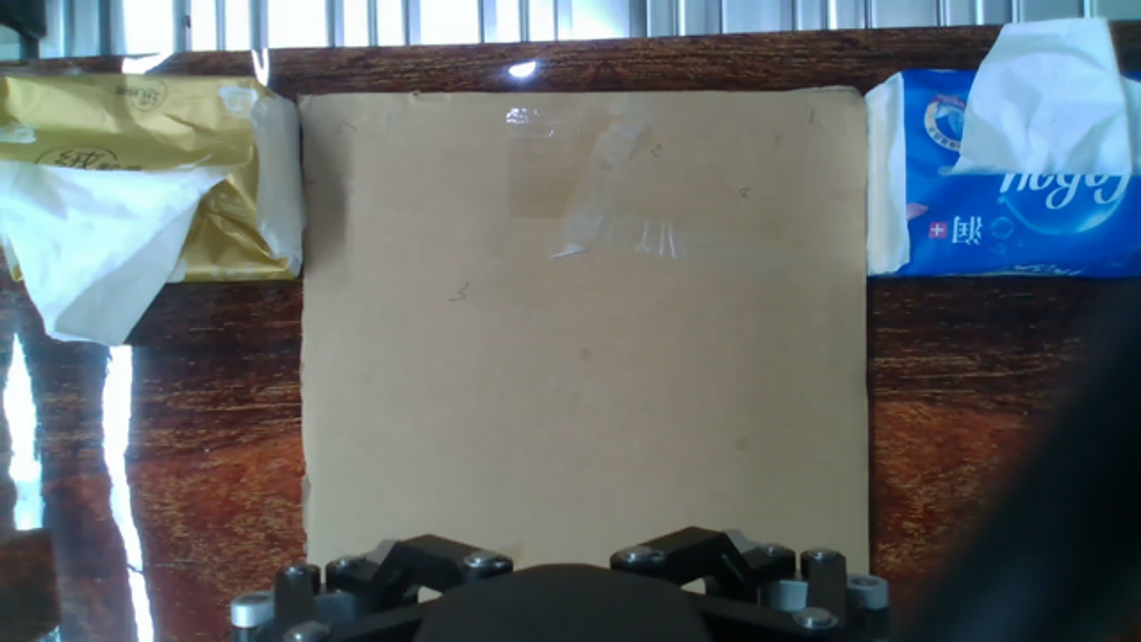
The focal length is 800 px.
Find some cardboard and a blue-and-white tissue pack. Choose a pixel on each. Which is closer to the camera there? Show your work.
Cardboard: pixel (580, 402), depth ≈ 40.9 cm
Blue-and-white tissue pack: pixel (1004, 184), depth ≈ 37.1 cm
Compare the depths: 37.1 < 40.9
Closer to the camera: blue-and-white tissue pack
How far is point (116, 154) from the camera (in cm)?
36.4
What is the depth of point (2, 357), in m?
0.412
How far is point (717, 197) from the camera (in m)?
0.412
